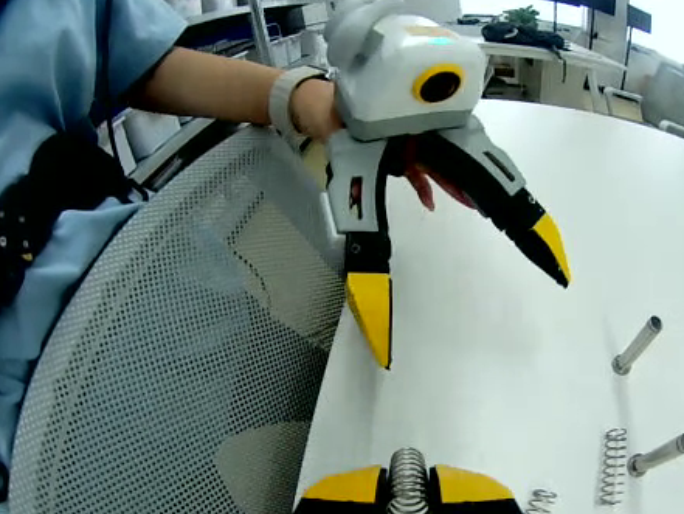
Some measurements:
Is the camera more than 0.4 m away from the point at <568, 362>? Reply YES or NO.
NO.
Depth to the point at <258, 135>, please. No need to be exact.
0.27 m.
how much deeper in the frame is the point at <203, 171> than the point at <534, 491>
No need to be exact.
0.10 m.
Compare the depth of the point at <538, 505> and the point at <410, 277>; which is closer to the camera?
The point at <538, 505>.
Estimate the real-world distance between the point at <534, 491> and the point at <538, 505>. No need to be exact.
0.01 m.
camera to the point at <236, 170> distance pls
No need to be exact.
0.26 m.
